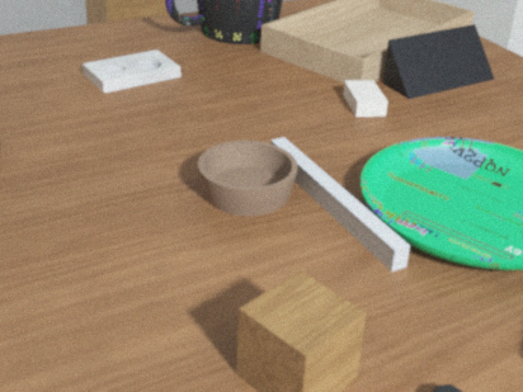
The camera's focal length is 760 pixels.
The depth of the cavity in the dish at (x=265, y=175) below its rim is 0.8 in.
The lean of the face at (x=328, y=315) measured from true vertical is 90°.
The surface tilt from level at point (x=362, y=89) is 0°.
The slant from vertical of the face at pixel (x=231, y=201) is 12°.
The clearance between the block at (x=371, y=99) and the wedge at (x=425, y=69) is 1.0 in.
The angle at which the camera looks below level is 32°.
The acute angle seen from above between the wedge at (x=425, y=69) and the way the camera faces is 58°.
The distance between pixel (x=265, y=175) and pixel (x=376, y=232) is 4.4 in.
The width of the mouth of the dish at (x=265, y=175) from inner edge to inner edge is 2.5 in.
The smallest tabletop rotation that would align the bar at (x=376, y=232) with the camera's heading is 30°.
